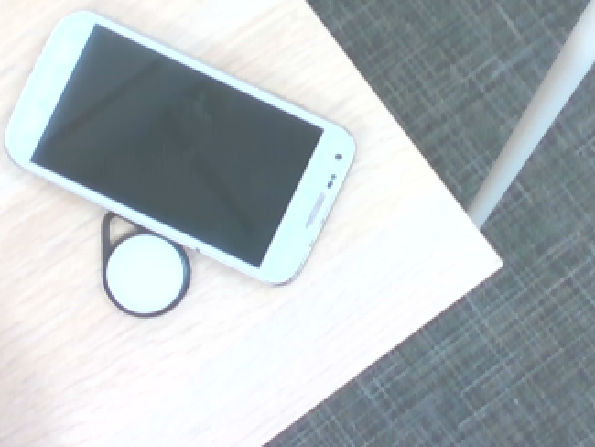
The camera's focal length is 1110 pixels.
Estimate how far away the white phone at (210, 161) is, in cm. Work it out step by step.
Physical size ≈ 13.1 cm
Opposite edges: (27, 78), (327, 215)
Size in the image = √((327 − 27)² + (215 − 78)²) = 330 px
Depth = focal length × physical size ÷ size in the image = 1110 × 13.1 ÷ 330 = 44.1 cm
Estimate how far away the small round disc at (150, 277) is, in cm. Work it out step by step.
Physical size ≈ 3.5 cm
Opposite edges: (104, 256), (183, 293)
Size in the image = √((183 − 104)² + (293 − 256)²) = 87 px
Depth = focal length × physical size ÷ size in the image = 1110 × 3.5 ÷ 87 = 44.7 cm
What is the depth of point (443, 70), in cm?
129.7
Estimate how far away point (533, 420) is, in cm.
124.3
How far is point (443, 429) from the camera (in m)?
1.245
